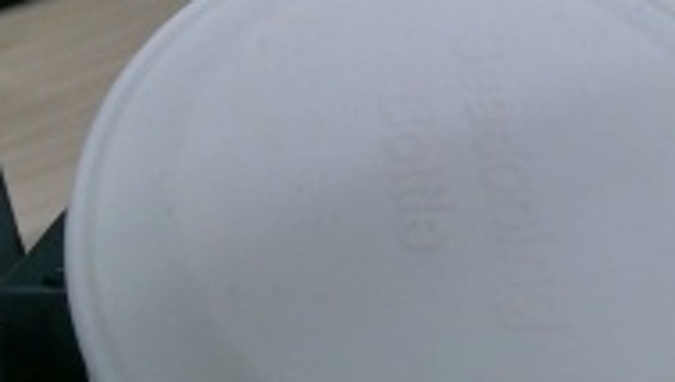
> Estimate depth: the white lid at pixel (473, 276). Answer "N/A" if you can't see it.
7.1 centimetres
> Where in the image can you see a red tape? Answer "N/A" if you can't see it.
N/A
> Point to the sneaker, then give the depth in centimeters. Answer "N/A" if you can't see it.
N/A
